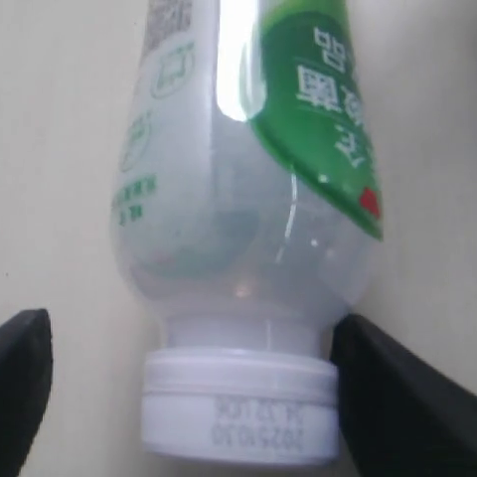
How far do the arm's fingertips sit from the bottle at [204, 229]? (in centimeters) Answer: ~4.0cm
